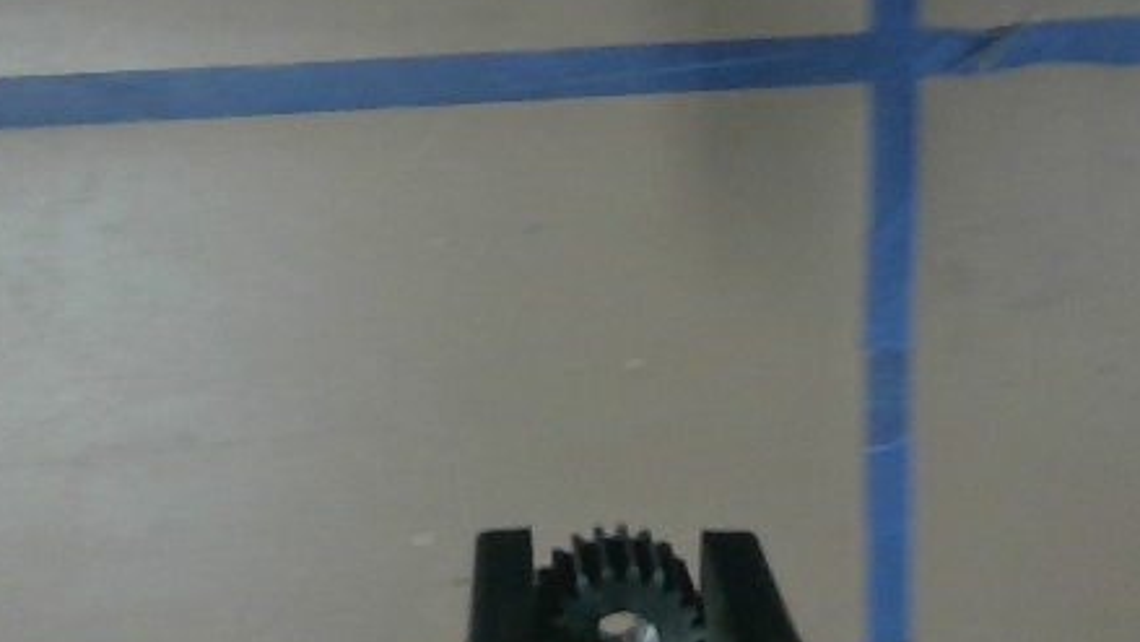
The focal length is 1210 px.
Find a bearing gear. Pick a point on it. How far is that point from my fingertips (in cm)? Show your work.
Where the fingertips would meet: pixel (616, 606), depth ≈ 16.0 cm
Bearing gear: pixel (645, 588), depth ≈ 14.0 cm
Forward = object depth - fingertip depth = 14.0 - 16.0 = -2.0 cm
Right of the fingertips ≈ 0.2 cm
Down from the fingertips ≈ -0.9 cm
Total distance = √(forward² + right² + down²) = √((-2.0)² + 0.2² + (-0.9)²) = 2.2 cm
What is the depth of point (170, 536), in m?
0.256
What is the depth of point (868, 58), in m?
0.240
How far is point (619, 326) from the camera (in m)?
0.251
